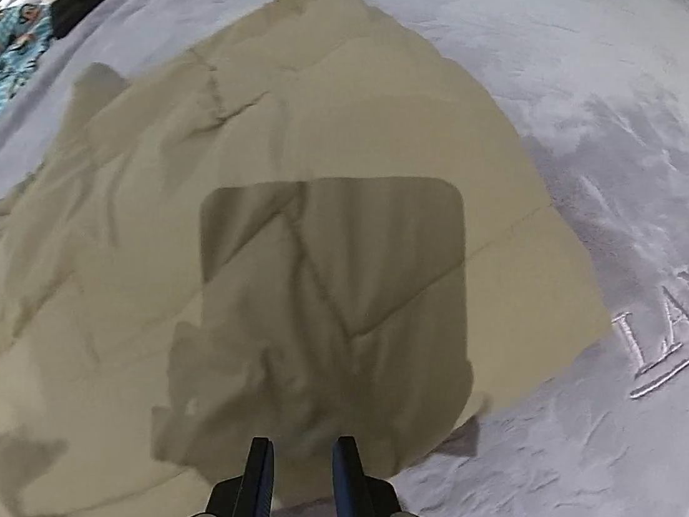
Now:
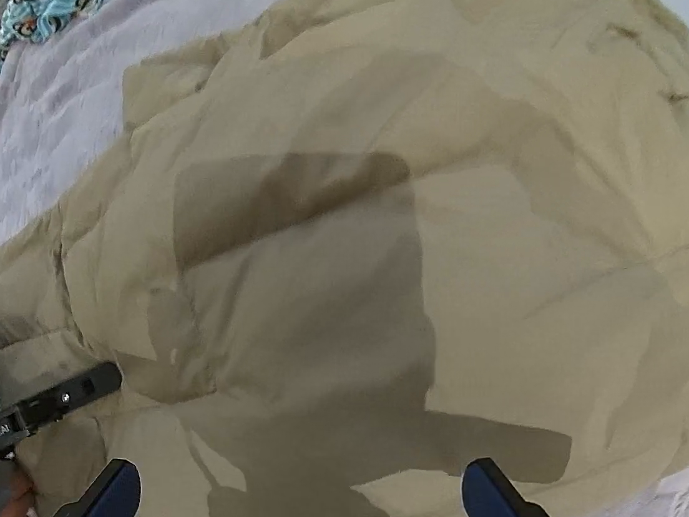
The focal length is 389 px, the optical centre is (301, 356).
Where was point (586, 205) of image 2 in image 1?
[168, 321]
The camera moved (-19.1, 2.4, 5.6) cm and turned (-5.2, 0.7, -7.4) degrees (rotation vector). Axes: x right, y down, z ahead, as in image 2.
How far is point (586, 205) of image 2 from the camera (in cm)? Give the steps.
Same point in image 1: (168, 321)
Lens distortion: too large to triangulate
Depth by eye ≈ 12.7 cm
